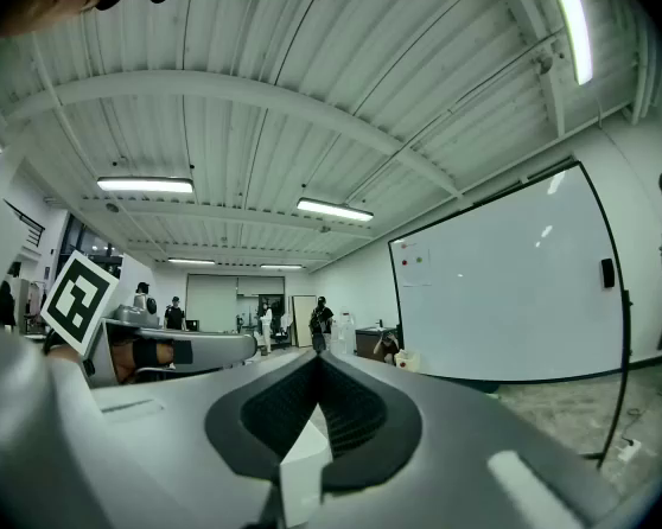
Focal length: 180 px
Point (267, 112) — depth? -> approximately 4.1 feet
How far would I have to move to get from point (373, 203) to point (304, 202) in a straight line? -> approximately 4.5 feet
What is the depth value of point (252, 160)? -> approximately 5.7 feet
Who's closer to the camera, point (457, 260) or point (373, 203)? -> point (457, 260)
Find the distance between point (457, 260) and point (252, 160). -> approximately 7.0 feet
